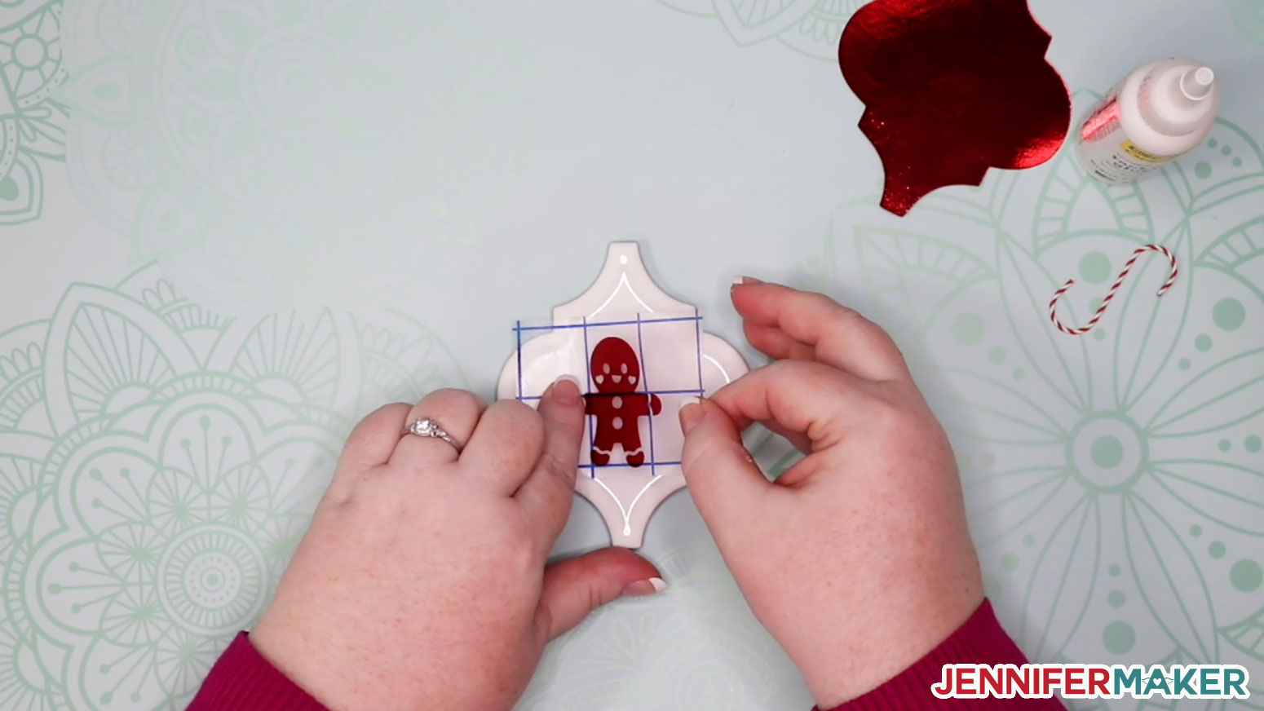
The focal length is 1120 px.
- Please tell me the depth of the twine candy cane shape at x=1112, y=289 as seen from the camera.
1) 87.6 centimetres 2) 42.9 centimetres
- 2
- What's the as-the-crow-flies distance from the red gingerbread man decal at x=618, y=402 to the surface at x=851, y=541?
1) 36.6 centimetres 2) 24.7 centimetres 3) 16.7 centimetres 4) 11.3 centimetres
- 4
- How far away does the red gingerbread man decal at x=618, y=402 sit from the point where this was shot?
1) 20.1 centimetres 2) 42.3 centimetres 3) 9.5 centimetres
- 2
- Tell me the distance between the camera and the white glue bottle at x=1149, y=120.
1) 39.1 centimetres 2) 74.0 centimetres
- 1
